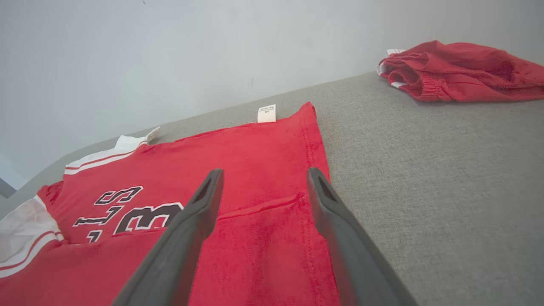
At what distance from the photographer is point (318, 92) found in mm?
368

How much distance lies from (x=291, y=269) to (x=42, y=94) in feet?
3.129

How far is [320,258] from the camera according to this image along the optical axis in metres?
0.135

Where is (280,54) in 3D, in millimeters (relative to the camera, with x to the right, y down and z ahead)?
(21, -294, 530)

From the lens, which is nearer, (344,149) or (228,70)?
(344,149)

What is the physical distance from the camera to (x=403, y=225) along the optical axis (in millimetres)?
148

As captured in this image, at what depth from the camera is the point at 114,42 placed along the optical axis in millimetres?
535

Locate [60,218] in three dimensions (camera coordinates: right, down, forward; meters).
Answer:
(-0.284, 0.065, 0.266)

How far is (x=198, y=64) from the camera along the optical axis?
1.828ft

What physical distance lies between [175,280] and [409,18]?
0.656 meters

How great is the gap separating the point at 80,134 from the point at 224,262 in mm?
873

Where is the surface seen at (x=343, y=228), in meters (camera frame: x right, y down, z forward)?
(0.025, 0.021, 0.073)

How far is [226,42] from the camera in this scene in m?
0.523

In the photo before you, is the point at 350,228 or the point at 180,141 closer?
the point at 350,228

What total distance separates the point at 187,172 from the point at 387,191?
0.720 feet

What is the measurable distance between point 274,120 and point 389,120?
0.142 meters

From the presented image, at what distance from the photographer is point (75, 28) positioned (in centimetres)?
51.8

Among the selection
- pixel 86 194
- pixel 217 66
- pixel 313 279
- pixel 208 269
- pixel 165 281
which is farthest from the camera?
pixel 217 66

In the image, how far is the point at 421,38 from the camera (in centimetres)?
48.6

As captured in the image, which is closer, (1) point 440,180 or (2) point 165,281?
(2) point 165,281

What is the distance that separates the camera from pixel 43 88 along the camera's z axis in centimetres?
61.9

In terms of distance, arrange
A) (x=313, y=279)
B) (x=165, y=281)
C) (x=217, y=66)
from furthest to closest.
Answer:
(x=217, y=66) > (x=313, y=279) > (x=165, y=281)

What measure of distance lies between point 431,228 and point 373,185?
0.051 meters
